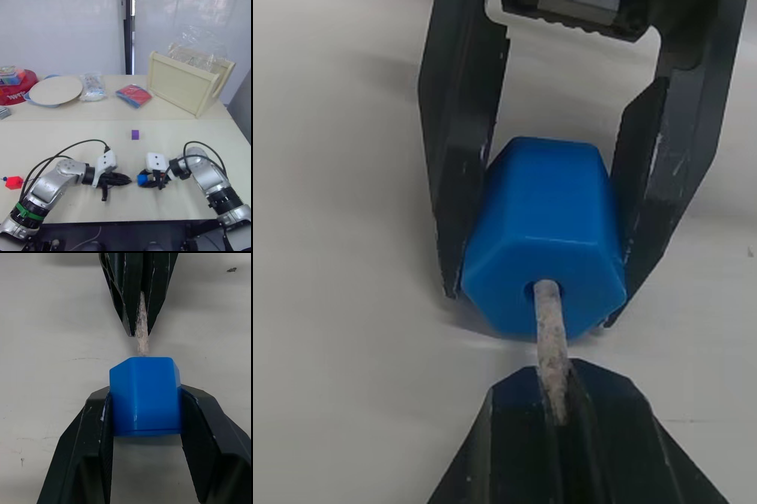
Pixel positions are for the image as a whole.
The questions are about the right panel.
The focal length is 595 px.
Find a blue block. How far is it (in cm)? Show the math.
Pixel: (541, 239)
Endpoints: (469, 235), (617, 239)
Size in pixels = sqrt((617 - 469)^2 + (239 - 235)^2) = 148 px
Actual size: about 2.7 cm
Distance from the camera = focal length * actual size / size in pixels = 595 * 2.7 / 148 = 10.9 cm
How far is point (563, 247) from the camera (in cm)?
10.2
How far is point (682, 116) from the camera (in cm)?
10.4
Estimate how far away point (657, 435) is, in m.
0.07
